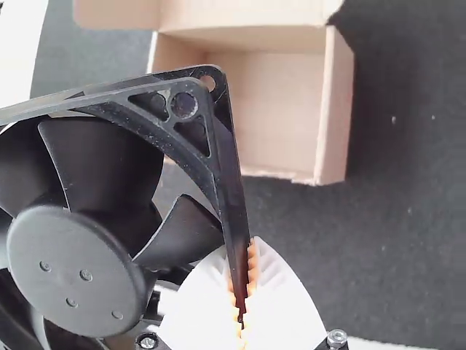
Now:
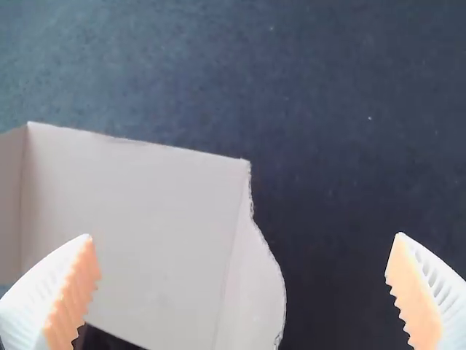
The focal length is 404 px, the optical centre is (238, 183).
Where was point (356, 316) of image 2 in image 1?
[426, 24]
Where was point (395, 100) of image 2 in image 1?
out of view
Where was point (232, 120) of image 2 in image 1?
out of view
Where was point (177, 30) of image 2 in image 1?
out of view
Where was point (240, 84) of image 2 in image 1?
out of view
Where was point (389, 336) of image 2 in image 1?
[456, 38]
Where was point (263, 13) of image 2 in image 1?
out of view
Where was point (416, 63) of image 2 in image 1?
out of view
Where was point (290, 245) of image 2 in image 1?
out of view
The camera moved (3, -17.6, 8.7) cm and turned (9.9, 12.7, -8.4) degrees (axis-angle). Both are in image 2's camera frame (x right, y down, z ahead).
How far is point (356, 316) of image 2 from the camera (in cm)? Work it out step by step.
Match in image 1: (426, 24)
Lens distortion: too large to triangulate
Depth by eye: about 28.6 cm
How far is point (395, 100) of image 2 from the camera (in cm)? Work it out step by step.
Match in image 1: out of view, so can't triangulate
Depth by eye: about 31.1 cm
